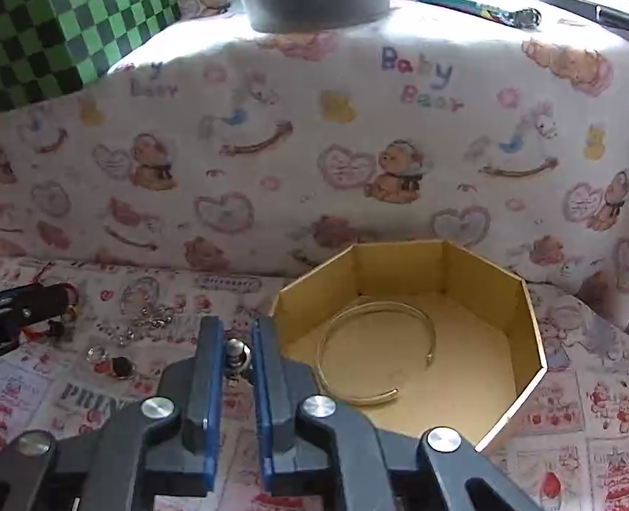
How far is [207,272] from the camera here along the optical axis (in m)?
0.263

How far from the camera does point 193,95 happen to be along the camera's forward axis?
177 mm

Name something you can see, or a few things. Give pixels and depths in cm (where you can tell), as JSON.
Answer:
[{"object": "small silver earring", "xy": [235, 352]}, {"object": "dark stud", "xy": [121, 367], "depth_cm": 20.3}, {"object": "tan octagonal box", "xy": [515, 327], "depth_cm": 18.0}, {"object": "thin gold bangle", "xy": [373, 354]}, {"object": "green checkered box", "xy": [19, 10], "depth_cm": 12.3}]

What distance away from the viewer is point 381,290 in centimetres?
23.0

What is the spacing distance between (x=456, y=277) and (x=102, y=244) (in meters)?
0.237

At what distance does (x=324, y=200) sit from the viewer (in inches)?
8.38

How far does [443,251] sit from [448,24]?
4.40 inches

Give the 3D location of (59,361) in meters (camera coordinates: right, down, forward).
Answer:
(-0.155, 0.070, 0.210)

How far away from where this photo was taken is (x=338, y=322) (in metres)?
0.222

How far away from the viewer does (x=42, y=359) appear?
0.690ft

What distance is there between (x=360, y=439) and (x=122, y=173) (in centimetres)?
20.1

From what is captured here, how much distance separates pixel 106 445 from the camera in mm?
64

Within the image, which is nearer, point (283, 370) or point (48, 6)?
point (283, 370)

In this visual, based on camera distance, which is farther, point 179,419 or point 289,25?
point 289,25

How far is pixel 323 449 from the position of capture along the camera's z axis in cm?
7.7

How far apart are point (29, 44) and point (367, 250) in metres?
0.201

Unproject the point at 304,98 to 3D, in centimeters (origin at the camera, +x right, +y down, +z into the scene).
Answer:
(-0.3, -7.0, 17.4)

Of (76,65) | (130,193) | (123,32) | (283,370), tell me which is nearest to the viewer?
(283,370)
